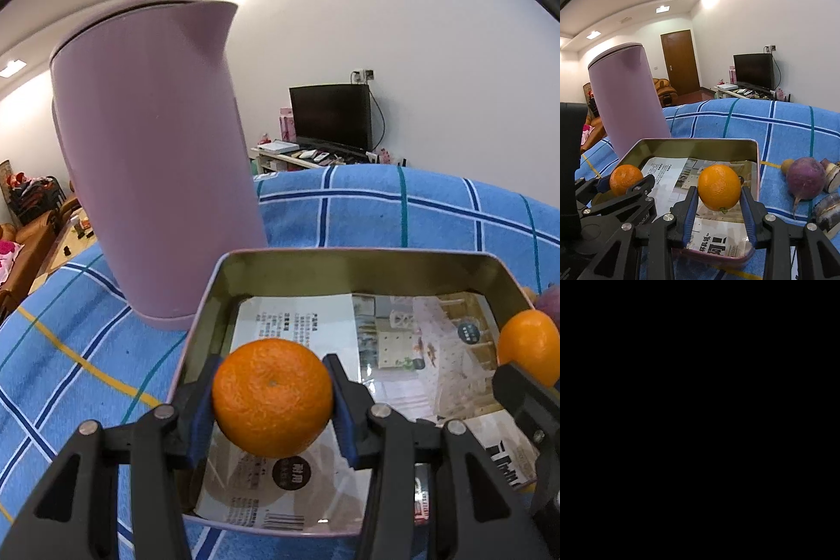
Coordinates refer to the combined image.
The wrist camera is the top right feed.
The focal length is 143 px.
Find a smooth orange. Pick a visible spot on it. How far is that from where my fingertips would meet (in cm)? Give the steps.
Where the fingertips would meet: at (719, 193), depth ~ 12.9 cm
Smooth orange: at (719, 187), depth ~ 10.4 cm
Ahead = object depth - fingertip depth = 10.4 - 12.9 = -2.5 cm
Right of the fingertips ~ 0.0 cm
Down from the fingertips ~ -1.1 cm
Straight-line distance = sqrt(ahead**2 + right**2 + down**2) = sqrt((-2.5)**2 + 0.0**2 + (-1.1)**2) = 2.7 cm
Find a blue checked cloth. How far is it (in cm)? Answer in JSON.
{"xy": [797, 133], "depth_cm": 21.5}
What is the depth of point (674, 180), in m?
0.207
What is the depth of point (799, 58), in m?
1.016
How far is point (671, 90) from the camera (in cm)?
292.5
